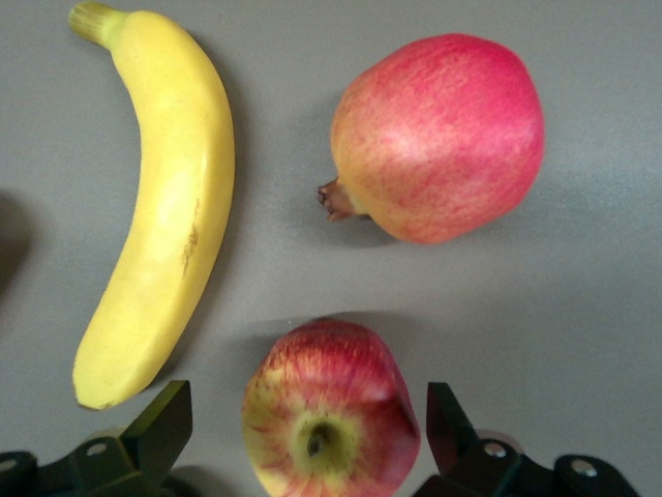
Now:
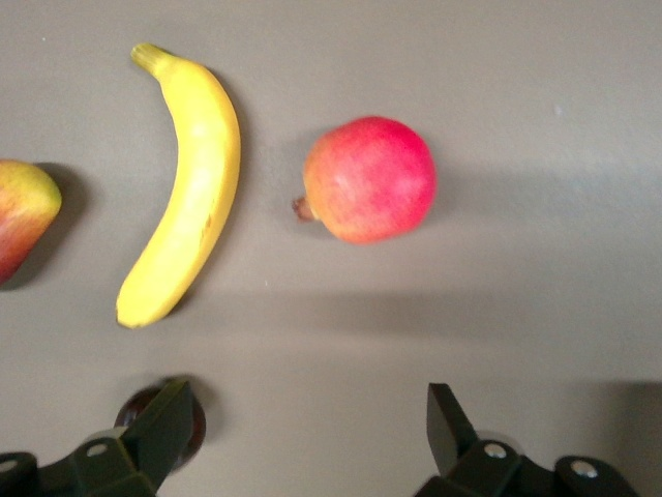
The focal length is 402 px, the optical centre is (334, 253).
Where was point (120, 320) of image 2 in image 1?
[81, 399]
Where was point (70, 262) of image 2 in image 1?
[15, 323]
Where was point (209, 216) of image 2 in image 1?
[193, 228]
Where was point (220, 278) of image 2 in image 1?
[224, 321]
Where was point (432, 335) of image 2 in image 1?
[543, 372]
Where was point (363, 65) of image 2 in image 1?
out of view
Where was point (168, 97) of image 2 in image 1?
[121, 66]
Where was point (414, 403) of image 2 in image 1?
hidden
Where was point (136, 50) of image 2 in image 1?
[74, 11]
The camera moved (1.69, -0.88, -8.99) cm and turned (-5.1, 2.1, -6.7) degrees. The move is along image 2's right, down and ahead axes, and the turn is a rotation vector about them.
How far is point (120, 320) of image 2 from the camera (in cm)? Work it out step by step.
Match in image 1: (81, 399)
Lens distortion: small
Without the rotation = (81, 399) rotated by (5.1, -2.1, 6.7) degrees = (53, 332)
Shift in x = 53 - 120 = -67 px
Pixels from centre = 53 - 334 = -281 px
Depth = (focal length * move right - pixels from centre * move ahead) / shift = (402 * 1.69 - (-281) * (-8.99)) / (-67) = (679.38 - 2526.19) / (-67) = -1846.81 / (-67) = 27.6 cm
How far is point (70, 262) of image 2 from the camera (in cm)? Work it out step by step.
Match in image 1: (15, 323)
Lens distortion: small
Without the rotation = (15, 323) rotated by (5.1, -2.1, 6.7) degrees = (-11, 249)
Shift in x = -11 - 70 = -81 px
Pixels from centre = -11 - 334 = -345 px
Depth = (focal length * move right - pixels from centre * move ahead) / shift = (402 * 1.69 - (-345) * (-8.99)) / (-81) = (679.38 - 3101.55) / (-81) = -2422.17 / (-81) = 29.9 cm
